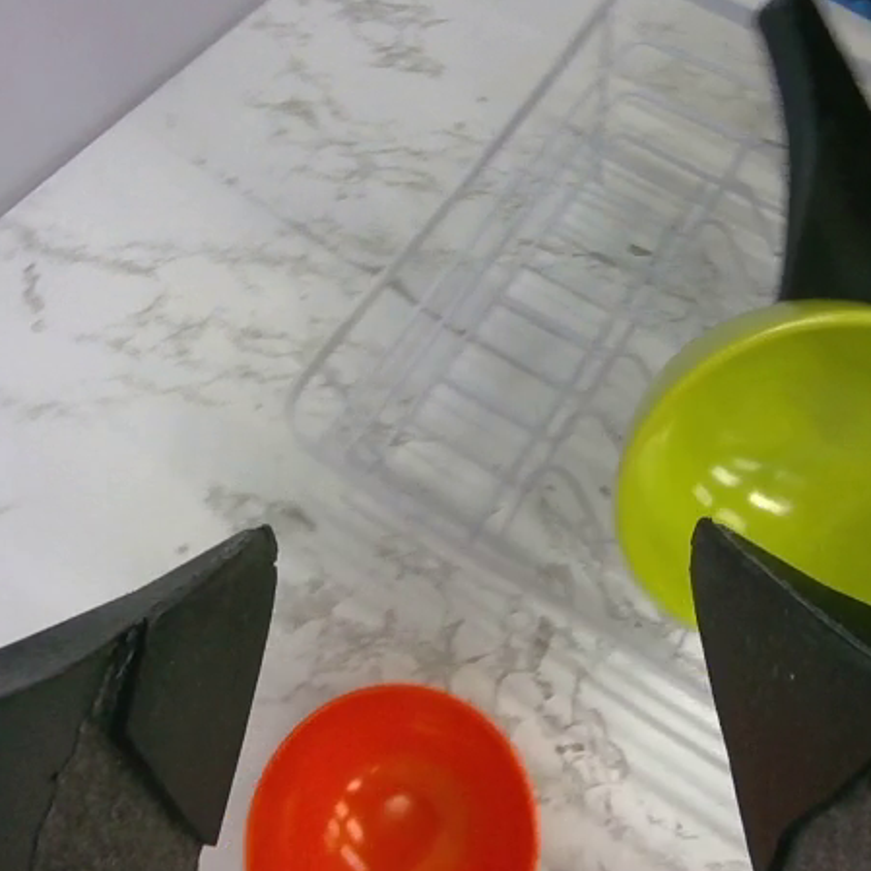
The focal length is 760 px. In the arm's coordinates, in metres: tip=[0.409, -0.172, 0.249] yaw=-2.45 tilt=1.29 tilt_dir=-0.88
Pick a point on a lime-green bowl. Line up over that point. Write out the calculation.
Lime-green bowl: at (786, 431)
Where the gripper would land: (485, 681)
Error right in the picture ≈ 0.092 m
Error up in the picture ≈ 0.053 m
Picture right, in the arm's axes = (cos(yaw), sin(yaw)) = (cos(-2.45), sin(-2.45)) = (-0.770, -0.638)
Picture up, in the arm's axes = (-sin(yaw), cos(yaw)) = (0.638, -0.770)
Move = error right * picture right + error up * picture up = 0.092 * (-0.770, -0.638) + 0.053 * (0.638, -0.770) = (-0.037, -0.100) m
Goal = tip + move = (0.409, -0.172) + (-0.037, -0.100) = (0.372, -0.272) m
Length of the move = sqrt((-0.037)^2 + (-0.100)^2) = 0.107 m
Lined up to begin with (within 0.02 m)? 0.107 >= 0.02, so no
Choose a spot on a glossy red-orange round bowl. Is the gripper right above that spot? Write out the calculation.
Glossy red-orange round bowl: at (394, 804)
Where the gripper would land: (485, 681)
Error right in the picture ≈ -0.038 m
Error up in the picture ≈ -0.053 m
Picture right, in the arm's axes = (cos(yaw), sin(yaw)) = (cos(-2.45), sin(-2.45)) = (-0.770, -0.638)
Picture up, in the arm's axes = (-sin(yaw), cos(yaw)) = (0.638, -0.770)
Move = error right * picture right + error up * picture up = -0.038 * (-0.770, -0.638) + (-0.053) * (0.638, -0.770) = (-0.005, 0.065) m
Goal = tip + move = (0.409, -0.172) + (-0.005, 0.065) = (0.404, -0.107) m
Length of the move = sqrt((-0.005)^2 + 0.065^2) = 0.065 m
Lined up (within 0.02 m)? 0.065 >= 0.02, so no
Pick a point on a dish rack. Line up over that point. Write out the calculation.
Dish rack: at (610, 227)
Where the gripper would land: (485, 681)
Error right in the picture ≈ 0.077 m
Error up in the picture ≈ 0.265 m
Picture right, in the arm's axes = (cos(yaw), sin(yaw)) = (cos(-2.45), sin(-2.45)) = (-0.770, -0.638)
Picture up, in the arm's axes = (-sin(yaw), cos(yaw)) = (0.638, -0.770)
Move = error right * picture right + error up * picture up = 0.077 * (-0.770, -0.638) + 0.265 * (0.638, -0.770) = (0.110, -0.253) m
Goal = tip + move = (0.409, -0.172) + (0.110, -0.253) = (0.519, -0.425) m
Length of the move = sqrt(0.110^2 + (-0.253)^2) = 0.276 m
Lined up to begin with (within 0.02 m)? 0.276 >= 0.02, so no
